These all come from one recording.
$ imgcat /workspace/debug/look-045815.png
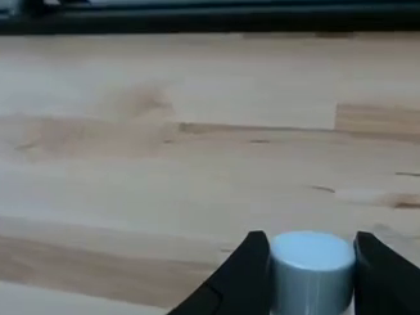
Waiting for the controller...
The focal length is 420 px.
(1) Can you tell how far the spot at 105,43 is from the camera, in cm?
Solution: 39.4 cm
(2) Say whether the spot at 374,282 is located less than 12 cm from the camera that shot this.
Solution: yes
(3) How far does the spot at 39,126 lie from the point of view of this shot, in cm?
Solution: 35.8 cm
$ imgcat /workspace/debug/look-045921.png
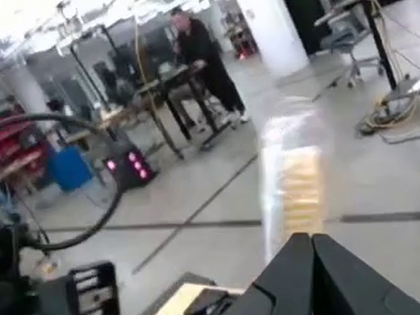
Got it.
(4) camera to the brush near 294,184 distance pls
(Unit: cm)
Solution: 11.4 cm
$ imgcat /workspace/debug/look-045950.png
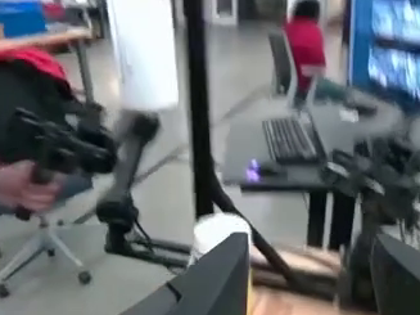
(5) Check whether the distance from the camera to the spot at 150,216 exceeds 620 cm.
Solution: no
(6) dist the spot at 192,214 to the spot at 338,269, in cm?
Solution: 199.8 cm
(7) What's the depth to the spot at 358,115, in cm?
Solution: 161.0 cm
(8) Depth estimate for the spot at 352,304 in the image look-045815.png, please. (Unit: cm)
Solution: 9.0 cm
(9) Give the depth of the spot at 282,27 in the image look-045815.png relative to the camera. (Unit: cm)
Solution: 33.8 cm
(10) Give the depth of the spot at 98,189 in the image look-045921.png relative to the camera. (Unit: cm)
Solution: 580.7 cm
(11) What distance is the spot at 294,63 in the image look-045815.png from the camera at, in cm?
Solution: 31.8 cm
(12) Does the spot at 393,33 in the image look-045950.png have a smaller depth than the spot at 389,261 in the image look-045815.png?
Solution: no
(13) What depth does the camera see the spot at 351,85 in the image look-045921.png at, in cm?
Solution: 480.3 cm
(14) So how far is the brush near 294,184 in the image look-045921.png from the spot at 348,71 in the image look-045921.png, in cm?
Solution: 537.0 cm
